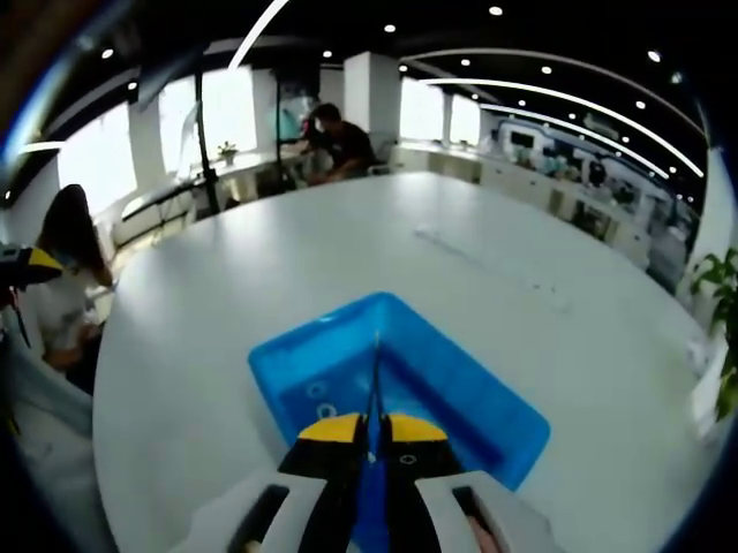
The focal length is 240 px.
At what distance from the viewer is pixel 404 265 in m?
0.347

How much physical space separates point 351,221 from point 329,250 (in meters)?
0.126

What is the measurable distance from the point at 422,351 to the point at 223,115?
408.0cm

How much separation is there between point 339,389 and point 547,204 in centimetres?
241.3

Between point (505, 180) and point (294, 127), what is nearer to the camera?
point (294, 127)

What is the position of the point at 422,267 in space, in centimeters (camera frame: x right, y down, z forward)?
(7.2, -3.7, 34.3)

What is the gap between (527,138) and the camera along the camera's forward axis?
311.8 centimetres

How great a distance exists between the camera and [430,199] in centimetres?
62.4

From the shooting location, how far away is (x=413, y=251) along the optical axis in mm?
381

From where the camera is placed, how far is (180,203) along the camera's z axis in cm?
265.8

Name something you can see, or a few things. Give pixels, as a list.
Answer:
- thin metal tweezers [375, 381]

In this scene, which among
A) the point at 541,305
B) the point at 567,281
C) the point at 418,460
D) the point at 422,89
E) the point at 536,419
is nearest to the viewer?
the point at 418,460

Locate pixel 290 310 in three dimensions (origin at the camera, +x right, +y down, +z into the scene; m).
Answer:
(-0.093, 0.019, 0.268)

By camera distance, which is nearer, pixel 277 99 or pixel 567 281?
pixel 567 281

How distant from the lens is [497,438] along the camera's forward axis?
0.449ft

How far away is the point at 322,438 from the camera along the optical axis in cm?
7.8

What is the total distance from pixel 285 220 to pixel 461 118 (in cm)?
558.6

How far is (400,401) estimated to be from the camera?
0.595 feet
